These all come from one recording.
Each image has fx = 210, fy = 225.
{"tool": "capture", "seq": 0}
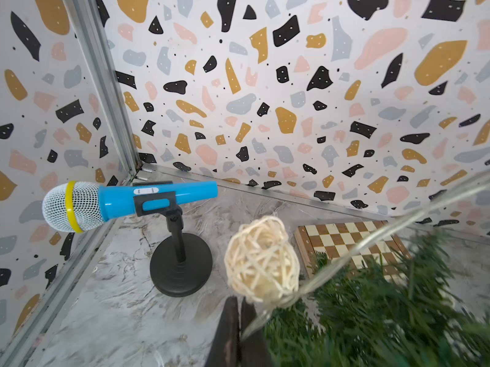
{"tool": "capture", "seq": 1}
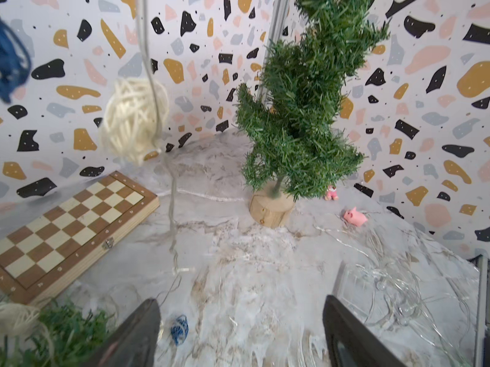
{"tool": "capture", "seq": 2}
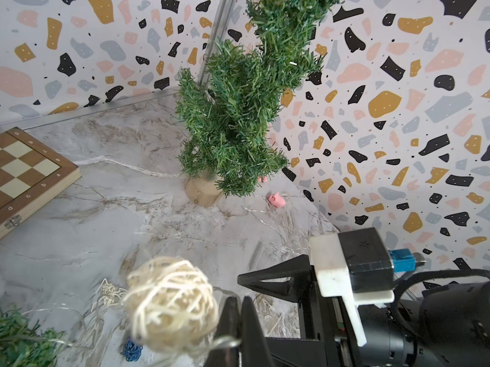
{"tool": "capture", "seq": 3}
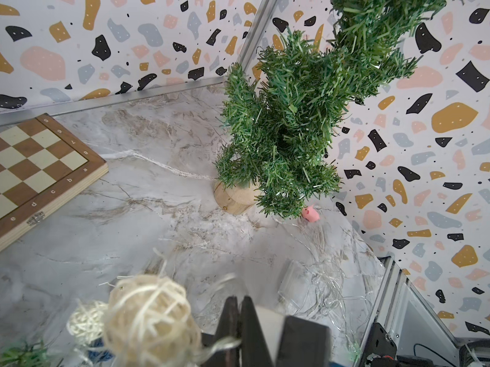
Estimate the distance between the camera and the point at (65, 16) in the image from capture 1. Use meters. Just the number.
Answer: 0.325
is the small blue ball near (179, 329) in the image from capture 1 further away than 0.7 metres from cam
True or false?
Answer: false
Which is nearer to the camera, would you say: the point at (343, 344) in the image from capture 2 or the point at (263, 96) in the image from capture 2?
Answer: point at (343, 344) in the image from capture 2
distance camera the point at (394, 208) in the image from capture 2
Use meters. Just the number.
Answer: 0.595
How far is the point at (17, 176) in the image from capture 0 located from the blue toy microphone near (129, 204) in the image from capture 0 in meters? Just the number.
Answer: 0.223
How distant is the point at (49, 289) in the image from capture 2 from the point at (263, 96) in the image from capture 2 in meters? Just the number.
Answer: 0.406
